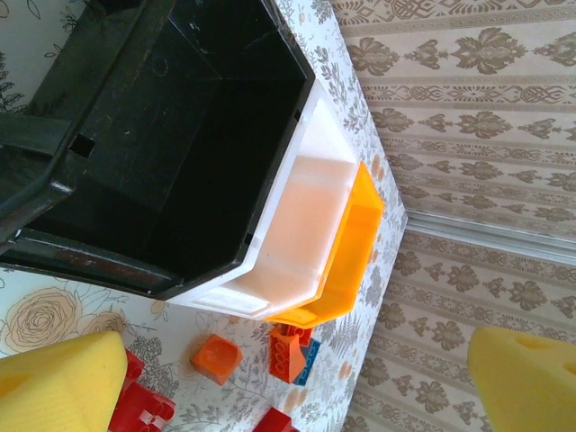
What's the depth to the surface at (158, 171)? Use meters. 0.241 m
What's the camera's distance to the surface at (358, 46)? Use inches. 17.5 in
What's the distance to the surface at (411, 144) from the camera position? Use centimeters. 62.0 cm
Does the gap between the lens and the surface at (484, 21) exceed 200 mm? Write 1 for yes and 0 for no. 1
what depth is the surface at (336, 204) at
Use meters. 0.333 m
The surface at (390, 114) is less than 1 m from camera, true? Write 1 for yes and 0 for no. 1
